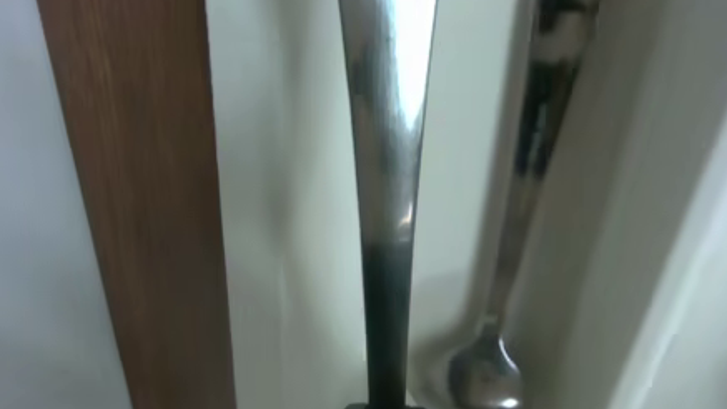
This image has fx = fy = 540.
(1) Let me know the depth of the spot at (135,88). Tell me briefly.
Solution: The spot at (135,88) sits about 8.7 inches away.
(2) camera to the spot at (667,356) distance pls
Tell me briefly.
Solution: The spot at (667,356) sits about 6.8 inches away.
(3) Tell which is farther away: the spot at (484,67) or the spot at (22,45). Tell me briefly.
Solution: The spot at (22,45), it's more distant.
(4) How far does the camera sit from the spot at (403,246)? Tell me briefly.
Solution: Around 3.3 inches.
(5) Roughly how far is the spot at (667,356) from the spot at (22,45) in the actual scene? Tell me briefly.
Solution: Roughly 10.9 inches.
